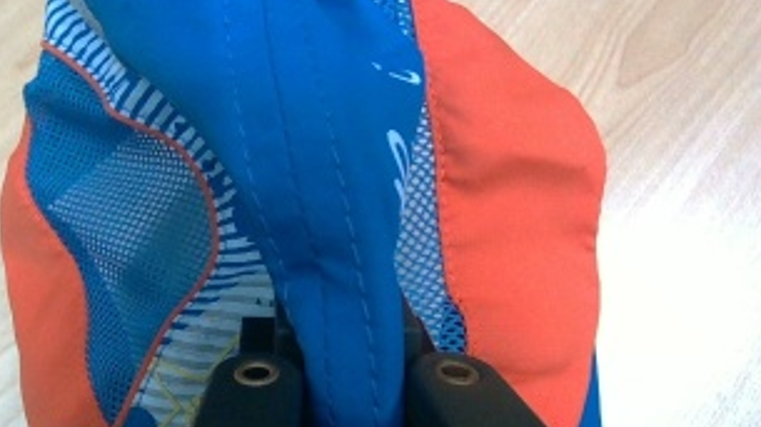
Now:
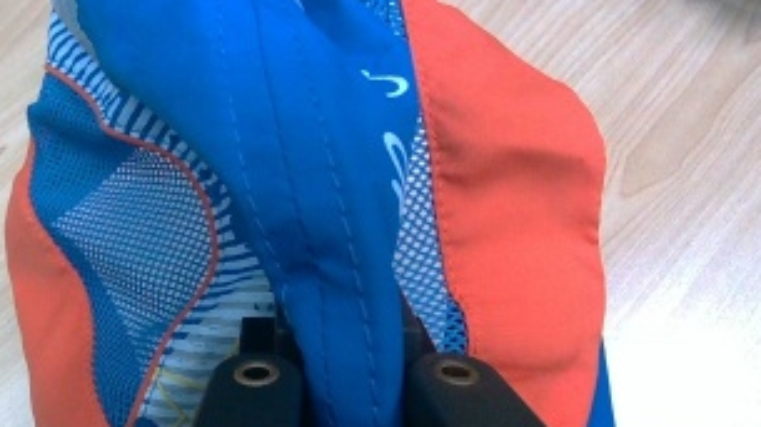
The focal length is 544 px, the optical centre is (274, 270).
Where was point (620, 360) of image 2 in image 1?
[612, 275]
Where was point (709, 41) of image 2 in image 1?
out of view
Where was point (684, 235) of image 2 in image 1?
[689, 130]
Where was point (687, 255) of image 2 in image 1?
[691, 153]
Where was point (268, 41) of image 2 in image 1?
moved
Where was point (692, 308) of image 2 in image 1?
[695, 212]
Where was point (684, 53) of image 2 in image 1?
out of view
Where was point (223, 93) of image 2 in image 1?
moved
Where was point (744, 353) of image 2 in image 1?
[751, 260]
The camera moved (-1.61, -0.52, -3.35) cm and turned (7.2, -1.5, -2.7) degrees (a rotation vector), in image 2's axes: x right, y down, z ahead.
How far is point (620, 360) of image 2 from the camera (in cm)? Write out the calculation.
Match in image 1: (612, 275)
Lens distortion: small
Without the rotation = (612, 275) rotated by (-7.2, 1.5, 2.7) degrees = (634, 361)
Parallax in x = 634 - 620 = 14 px
Pixels from centre = 634 - 274 = 360 px
Depth = (focal length * move right - pixels from centre * move ahead) / parallax = (544 * (-1.61) - 360 * (-3.35)) / 14 = (-875.84 - (-1206)) / 14 = 330.16 / 14 = 23.6 cm
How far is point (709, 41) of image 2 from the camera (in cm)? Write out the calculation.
Match in image 1: out of view, so can't triangulate
Estimated depth: about 30.2 cm
